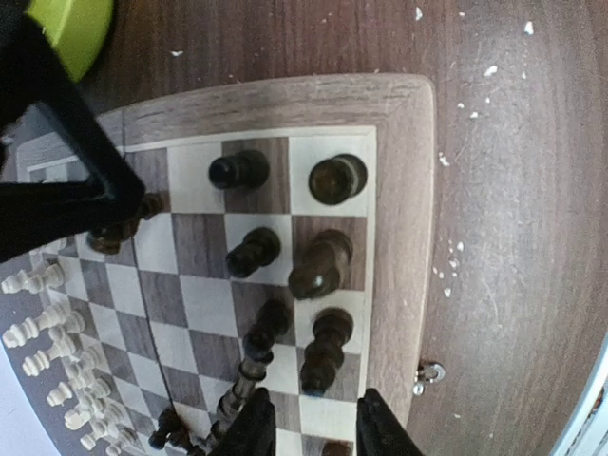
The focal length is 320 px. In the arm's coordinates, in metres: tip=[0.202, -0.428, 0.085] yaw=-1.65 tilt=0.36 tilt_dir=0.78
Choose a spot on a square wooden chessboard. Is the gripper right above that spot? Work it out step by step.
Square wooden chessboard: at (163, 309)
Going straight down, the gripper lands at: (318, 397)
Gap right in the image ≈ -0.095 m
Gap up in the image ≈ 0.002 m
Image right, in the arm's axes = (cos(yaw), sin(yaw)) = (cos(-1.65), sin(-1.65)) = (-0.079, -0.997)
Image up, in the arm's axes = (-sin(yaw), cos(yaw)) = (0.997, -0.079)
Move = gap right * image right + gap up * image up = -0.095 * (-0.079, -0.997) + 0.002 * (0.997, -0.079) = (0.009, 0.095) m
Target = tip + move = (0.202, -0.428) + (0.009, 0.095) = (0.211, -0.333) m
Length of the move = sqrt(0.009^2 + 0.095^2) = 0.095 m
Lined up (within 0.02 m)? 0.095 >= 0.02, so no
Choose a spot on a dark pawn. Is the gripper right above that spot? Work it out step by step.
Dark pawn: at (258, 251)
Going straight down, the gripper lands at: (318, 397)
Gap right in the image ≈ -0.027 m
Gap up in the image ≈ 0.043 m
Image right, in the arm's axes = (cos(yaw), sin(yaw)) = (cos(-1.65), sin(-1.65)) = (-0.079, -0.997)
Image up, in the arm's axes = (-sin(yaw), cos(yaw)) = (0.997, -0.079)
Move = gap right * image right + gap up * image up = -0.027 * (-0.079, -0.997) + 0.043 * (0.997, -0.079) = (0.045, 0.024) m
Target = tip + move = (0.202, -0.428) + (0.045, 0.024) = (0.247, -0.404) m
Length of the move = sqrt(0.045^2 + 0.024^2) = 0.051 m
Lined up (within 0.02 m)? 0.051 >= 0.02, so no
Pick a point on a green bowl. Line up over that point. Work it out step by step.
Green bowl: at (74, 26)
Going straight down, the gripper lands at: (318, 397)
Gap right in the image ≈ -0.135 m
Gap up in the image ≈ 0.158 m
Image right, in the arm's axes = (cos(yaw), sin(yaw)) = (cos(-1.65), sin(-1.65)) = (-0.079, -0.997)
Image up, in the arm's axes = (-sin(yaw), cos(yaw)) = (0.997, -0.079)
Move = gap right * image right + gap up * image up = -0.135 * (-0.079, -0.997) + 0.158 * (0.997, -0.079) = (0.168, 0.122) m
Target = tip + move = (0.202, -0.428) + (0.168, 0.122) = (0.370, -0.306) m
Length of the move = sqrt(0.168^2 + 0.122^2) = 0.208 m
Already lined up (within 0.02 m)? 0.208 >= 0.02, so no
